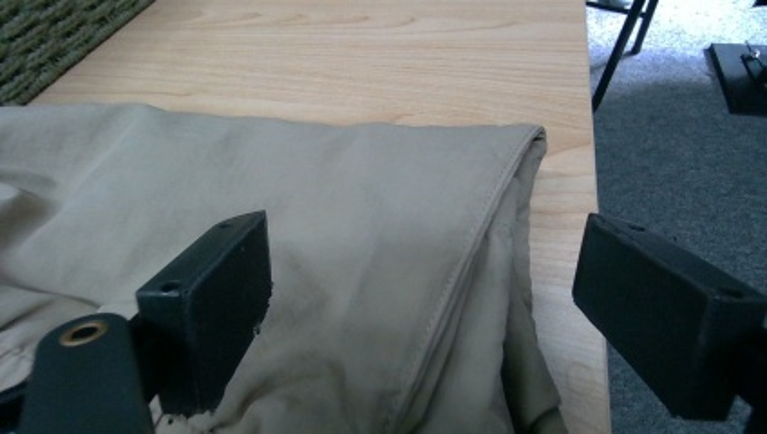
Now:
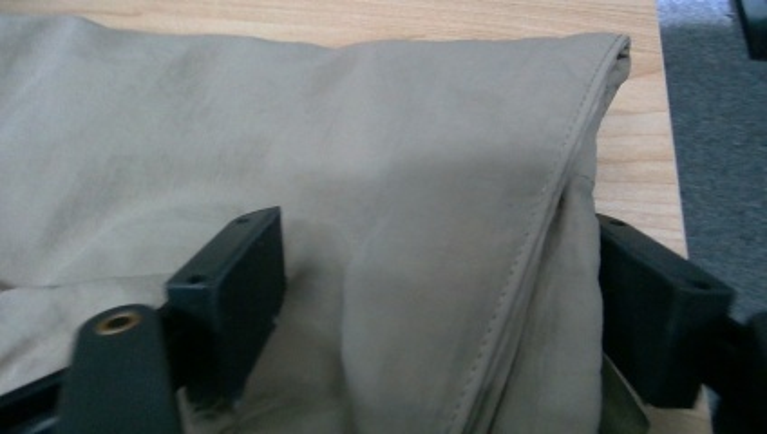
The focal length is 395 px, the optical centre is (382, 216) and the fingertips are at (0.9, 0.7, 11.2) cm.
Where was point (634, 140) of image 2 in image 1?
[568, 196]
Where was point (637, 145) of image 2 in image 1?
[570, 200]
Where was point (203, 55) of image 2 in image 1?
[241, 132]
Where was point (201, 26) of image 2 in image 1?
[238, 104]
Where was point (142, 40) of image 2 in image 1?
[194, 121]
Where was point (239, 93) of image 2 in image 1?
[270, 161]
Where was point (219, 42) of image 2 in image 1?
[253, 122]
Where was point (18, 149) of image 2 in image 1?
[106, 202]
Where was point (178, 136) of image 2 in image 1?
[223, 196]
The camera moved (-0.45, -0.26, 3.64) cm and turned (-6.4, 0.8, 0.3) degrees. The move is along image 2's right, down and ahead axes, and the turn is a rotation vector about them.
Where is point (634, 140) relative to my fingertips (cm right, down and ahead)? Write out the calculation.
In image 1: (568, 196)
Lens distortion: small
Without the rotation = (568, 196) rotated by (6.4, -0.8, -0.3) degrees = (563, 151)
Shift in x = 563 − 634 = -71 px
Pixels from centre = 563 − 382 = 181 px
Depth = (focal length × move right − pixels from centre × move ahead) ÷ shift = (395 × (-0.45) − 181 × 3.64) ÷ (-71) = (-177.75 − 658.84) ÷ (-71) = -836.59 ÷ (-71) = 11.8 cm
Right of the camera = (x − centre x) × depth ÷ focal length = (634 − 382) × 11.8 ÷ 395 = 7.5 cm
Down from the camera = (y − centre y) × depth ÷ focal length = (140 − 216) × 11.8 ÷ 395 = -2.3 cm
Offset = (right, down, depth) − fingertips = (7.5, -2.3, 11.8) − (0.9, 0.7, 11.2) = (6.6, -3.0, 0.6) cm
Between the fingers? no
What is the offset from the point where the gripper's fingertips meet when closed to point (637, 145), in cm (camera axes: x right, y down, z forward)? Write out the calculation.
In image 1: (570, 200)
Lens distortion: small
Without the rotation = (570, 200) rotated by (6.4, -0.8, -0.3) degrees = (565, 155)
Shift in x = 565 − 637 = -72 px
Pixels from centre = 565 − 382 = 183 px
Depth = (focal length × move right − pixels from centre × move ahead) ÷ shift = (395 × (-0.45) − 183 × 3.64) ÷ (-72) = (-177.75 − 666.12) ÷ (-72) = -843.87 ÷ (-72) = 11.7 cm
Right of the camera = (x − centre x) × depth ÷ focal length = (637 − 382) × 11.7 ÷ 395 = 7.6 cm
Down from the camera = (y − centre y) × depth ÷ focal length = (145 − 216) × 11.7 ÷ 395 = -2.1 cm
Offset = (right, down, depth) − fingertips = (7.6, -2.1, 11.7) − (0.9, 0.7, 11.2) = (6.7, -2.8, 0.5) cm
Between the fingers? no
